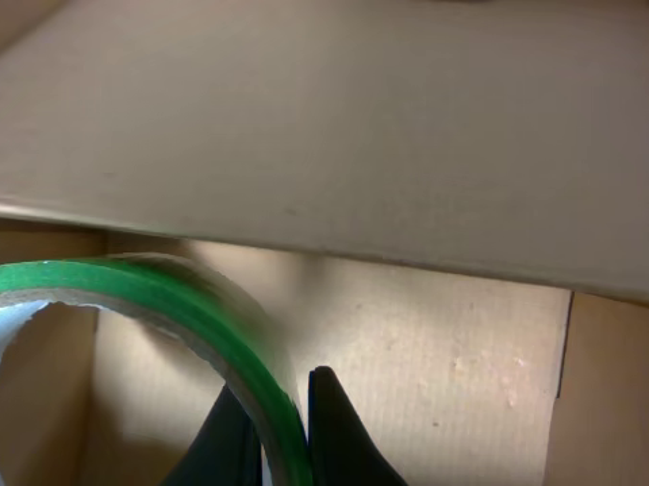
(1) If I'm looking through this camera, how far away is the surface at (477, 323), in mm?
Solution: 173mm.
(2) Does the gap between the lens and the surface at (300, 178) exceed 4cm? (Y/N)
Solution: Y.
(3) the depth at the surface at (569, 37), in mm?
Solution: 139mm.
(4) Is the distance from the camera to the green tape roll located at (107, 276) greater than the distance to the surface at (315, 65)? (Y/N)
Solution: N.
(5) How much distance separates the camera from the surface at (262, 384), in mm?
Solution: 73mm.
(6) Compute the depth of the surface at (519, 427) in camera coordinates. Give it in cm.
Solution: 17.3cm.
